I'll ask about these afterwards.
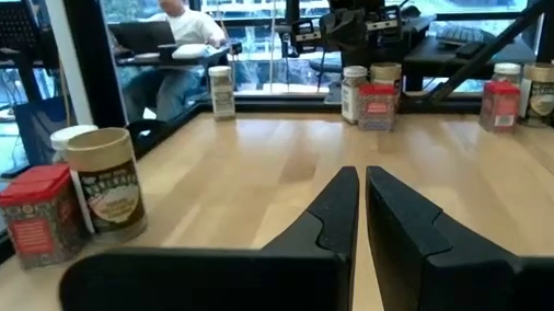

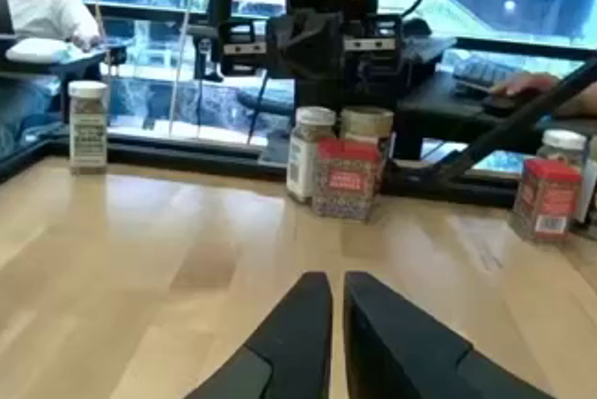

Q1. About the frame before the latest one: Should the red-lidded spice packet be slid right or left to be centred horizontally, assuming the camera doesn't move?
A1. Right.

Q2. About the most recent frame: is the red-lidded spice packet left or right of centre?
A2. Right.

